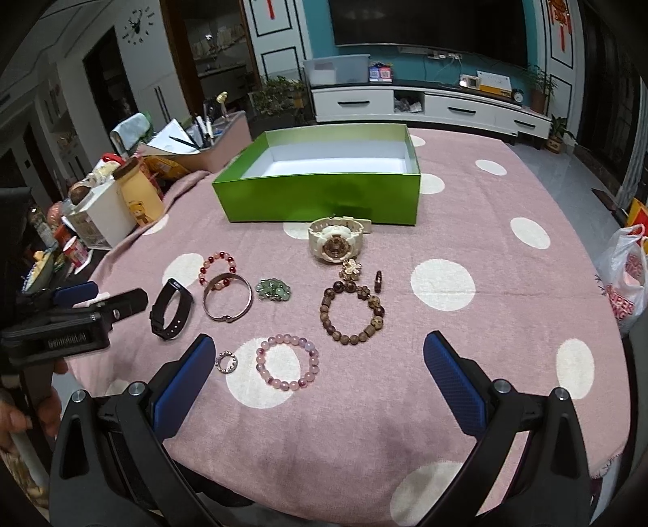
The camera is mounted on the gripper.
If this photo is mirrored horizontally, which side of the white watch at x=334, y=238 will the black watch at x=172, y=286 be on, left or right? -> right
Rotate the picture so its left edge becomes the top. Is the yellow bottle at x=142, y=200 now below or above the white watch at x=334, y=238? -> above
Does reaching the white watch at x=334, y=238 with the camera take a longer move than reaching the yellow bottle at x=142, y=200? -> no
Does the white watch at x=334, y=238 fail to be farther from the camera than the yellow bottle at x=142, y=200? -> yes
